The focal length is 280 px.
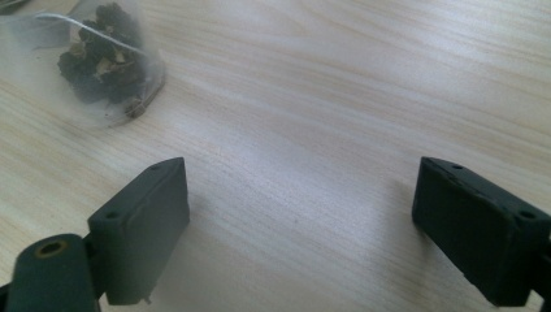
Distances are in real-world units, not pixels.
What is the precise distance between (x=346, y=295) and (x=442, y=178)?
51 mm

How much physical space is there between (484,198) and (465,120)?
7.4 cm

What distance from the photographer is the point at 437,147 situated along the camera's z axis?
11.9cm

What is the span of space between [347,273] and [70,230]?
105 mm

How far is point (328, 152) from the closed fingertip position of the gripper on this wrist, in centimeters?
1.7

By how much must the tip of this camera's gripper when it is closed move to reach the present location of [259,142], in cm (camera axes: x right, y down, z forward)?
(-1.6, -1.2, 0.9)

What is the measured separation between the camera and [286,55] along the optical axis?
0.141 meters

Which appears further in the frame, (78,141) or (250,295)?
(78,141)

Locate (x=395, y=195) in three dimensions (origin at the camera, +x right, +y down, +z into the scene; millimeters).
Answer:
(48, 16, 111)

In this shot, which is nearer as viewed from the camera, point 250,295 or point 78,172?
point 250,295

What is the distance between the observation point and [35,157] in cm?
12.1

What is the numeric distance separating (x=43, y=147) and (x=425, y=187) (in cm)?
15.2

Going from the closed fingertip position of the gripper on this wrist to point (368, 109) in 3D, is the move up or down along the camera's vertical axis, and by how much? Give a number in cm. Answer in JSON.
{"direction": "up", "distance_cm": 2.7}

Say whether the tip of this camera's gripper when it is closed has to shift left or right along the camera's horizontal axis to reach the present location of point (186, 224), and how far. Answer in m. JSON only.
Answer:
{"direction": "left", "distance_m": 0.043}

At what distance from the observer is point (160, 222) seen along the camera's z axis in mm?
76

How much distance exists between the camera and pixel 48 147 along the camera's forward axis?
0.123 meters

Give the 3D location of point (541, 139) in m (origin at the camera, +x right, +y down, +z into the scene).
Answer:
(0.114, -0.007, 0.120)

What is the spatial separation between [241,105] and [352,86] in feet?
0.174

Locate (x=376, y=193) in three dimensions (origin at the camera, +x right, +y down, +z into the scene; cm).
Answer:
(4.0, 1.5, 11.2)

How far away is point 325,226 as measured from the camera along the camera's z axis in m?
0.107

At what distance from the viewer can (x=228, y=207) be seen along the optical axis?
0.362 ft

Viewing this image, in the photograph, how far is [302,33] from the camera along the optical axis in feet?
0.483

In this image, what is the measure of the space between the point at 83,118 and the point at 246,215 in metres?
0.088

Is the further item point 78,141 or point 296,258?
point 78,141

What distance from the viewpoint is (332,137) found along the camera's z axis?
122 millimetres
